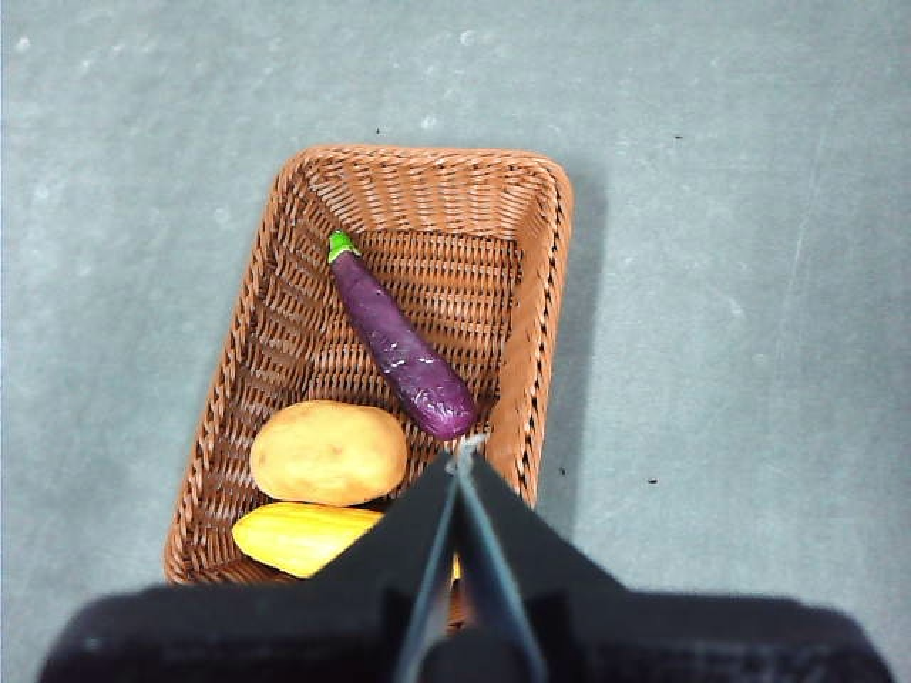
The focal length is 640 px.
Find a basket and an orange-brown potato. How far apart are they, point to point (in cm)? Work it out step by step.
Basket: pixel (540, 320), depth: about 35.9 cm
Orange-brown potato: pixel (329, 450), depth: about 34.4 cm
Difference in the image plane: about 13.4 cm
Depth difference = 35.9 - 34.4 = 1.5 cm
Straight-line distance = sqrt(difference in the image plane^2 + depth difference^2) = sqrt(13.4^2 + 1.5^2) = 13.5 cm
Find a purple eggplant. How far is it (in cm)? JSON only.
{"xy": [402, 346], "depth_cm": 37.9}
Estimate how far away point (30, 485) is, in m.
0.438
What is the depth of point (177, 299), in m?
0.472
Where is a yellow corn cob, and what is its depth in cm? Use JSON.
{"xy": [302, 535], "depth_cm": 34.9}
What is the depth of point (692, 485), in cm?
37.9
